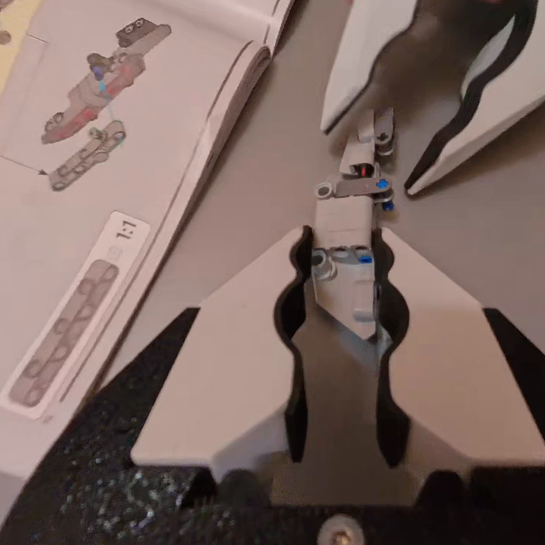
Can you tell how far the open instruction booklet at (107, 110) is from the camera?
6.9 in

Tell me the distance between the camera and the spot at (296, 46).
7.7 in

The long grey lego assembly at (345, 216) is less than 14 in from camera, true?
yes

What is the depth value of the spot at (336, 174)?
6.9 in

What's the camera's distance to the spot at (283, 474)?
5.8 in

